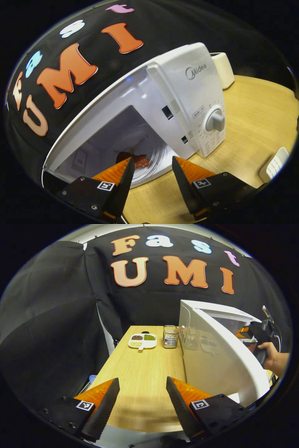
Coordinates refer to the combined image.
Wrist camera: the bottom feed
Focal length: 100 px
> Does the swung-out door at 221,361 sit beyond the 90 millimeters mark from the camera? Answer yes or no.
yes
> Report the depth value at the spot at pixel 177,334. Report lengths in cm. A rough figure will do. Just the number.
52
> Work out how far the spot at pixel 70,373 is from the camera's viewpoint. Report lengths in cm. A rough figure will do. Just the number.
52
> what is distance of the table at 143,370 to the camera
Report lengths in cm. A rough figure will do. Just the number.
39
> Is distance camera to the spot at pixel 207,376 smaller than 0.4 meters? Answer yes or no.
yes
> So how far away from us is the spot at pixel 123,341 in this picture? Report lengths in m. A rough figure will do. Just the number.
0.61
